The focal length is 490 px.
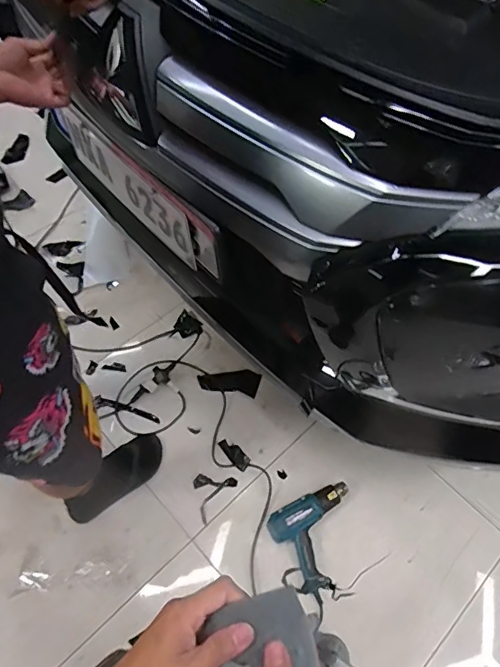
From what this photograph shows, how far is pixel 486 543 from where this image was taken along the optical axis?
1.278 m

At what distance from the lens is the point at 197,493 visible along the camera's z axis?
4.592 ft

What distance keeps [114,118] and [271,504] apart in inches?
40.81

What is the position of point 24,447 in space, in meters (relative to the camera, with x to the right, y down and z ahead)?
(-0.292, 0.151, 0.675)

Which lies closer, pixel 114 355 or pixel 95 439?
pixel 95 439

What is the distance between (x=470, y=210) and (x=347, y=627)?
1106 mm

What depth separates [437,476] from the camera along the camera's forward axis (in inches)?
53.40

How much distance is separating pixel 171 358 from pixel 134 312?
239mm

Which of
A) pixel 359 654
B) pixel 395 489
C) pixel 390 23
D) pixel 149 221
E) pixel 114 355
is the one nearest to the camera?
pixel 390 23

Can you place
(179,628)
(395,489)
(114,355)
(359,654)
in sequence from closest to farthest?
(179,628)
(359,654)
(395,489)
(114,355)

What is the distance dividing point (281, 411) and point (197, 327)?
0.419 meters

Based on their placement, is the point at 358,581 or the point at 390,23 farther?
the point at 358,581

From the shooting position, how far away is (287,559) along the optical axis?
128.6 centimetres

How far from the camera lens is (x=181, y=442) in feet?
4.859

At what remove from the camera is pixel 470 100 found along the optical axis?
0.590m

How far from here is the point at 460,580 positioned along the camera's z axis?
1.252m

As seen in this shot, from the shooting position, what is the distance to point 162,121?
2.431 ft

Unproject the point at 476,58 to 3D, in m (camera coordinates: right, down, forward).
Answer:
(0.287, -0.348, 0.587)

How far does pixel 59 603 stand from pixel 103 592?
10.8cm

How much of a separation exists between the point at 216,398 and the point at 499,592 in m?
0.961

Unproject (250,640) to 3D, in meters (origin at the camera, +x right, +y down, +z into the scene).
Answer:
(0.002, 0.235, 0.372)

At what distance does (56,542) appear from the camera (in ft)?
4.514

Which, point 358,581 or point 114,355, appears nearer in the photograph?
point 358,581
